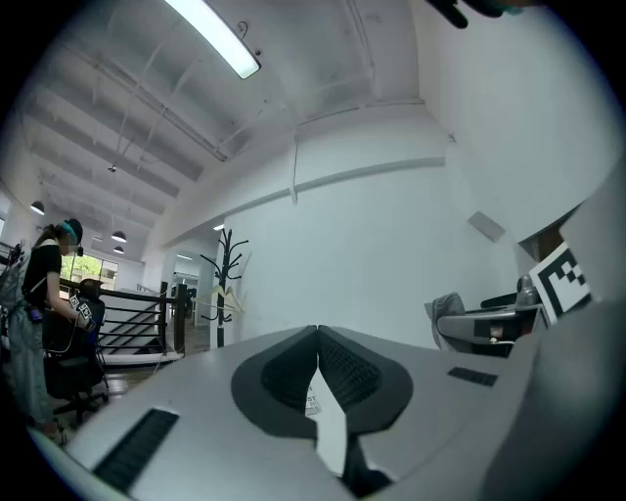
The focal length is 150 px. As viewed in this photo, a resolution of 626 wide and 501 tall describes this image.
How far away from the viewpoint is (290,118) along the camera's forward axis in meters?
1.401

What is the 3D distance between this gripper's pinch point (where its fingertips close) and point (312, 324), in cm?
91.1

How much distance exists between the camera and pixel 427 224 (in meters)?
0.796

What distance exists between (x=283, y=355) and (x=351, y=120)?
6.099 ft

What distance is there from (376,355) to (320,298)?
3.009 feet

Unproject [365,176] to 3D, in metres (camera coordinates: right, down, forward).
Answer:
(0.393, -0.591, 1.059)

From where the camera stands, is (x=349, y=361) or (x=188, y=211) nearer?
(x=349, y=361)

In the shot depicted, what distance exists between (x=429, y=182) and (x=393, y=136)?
51.3 centimetres

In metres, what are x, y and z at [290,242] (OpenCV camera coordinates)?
(-0.201, -0.076, 1.167)

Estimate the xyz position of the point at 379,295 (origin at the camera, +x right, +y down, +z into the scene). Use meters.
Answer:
(0.375, 0.256, 0.813)

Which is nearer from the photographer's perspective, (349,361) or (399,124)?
(349,361)

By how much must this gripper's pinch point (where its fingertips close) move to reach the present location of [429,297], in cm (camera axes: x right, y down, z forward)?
(63.8, 20.8, 58.4)

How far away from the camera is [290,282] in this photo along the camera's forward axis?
3.501 feet

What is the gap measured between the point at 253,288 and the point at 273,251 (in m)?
0.356

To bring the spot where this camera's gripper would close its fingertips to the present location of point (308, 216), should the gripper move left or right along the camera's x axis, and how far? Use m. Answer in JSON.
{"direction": "left", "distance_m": 0.061}

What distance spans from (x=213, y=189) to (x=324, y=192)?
2.002 metres

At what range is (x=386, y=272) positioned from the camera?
83.0cm

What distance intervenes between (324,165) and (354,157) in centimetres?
26.4

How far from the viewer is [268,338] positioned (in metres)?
0.086

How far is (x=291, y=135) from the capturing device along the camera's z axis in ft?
5.072

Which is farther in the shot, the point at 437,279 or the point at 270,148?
the point at 270,148

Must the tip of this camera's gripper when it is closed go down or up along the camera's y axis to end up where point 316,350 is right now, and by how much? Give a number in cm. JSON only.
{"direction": "down", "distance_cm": 2.1}

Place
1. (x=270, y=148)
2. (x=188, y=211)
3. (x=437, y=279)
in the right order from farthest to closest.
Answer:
(x=188, y=211) → (x=270, y=148) → (x=437, y=279)

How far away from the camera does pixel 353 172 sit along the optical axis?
1059 mm

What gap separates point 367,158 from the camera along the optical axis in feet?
3.330

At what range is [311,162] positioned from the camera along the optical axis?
1.239 metres

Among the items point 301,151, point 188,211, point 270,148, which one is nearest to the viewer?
point 301,151
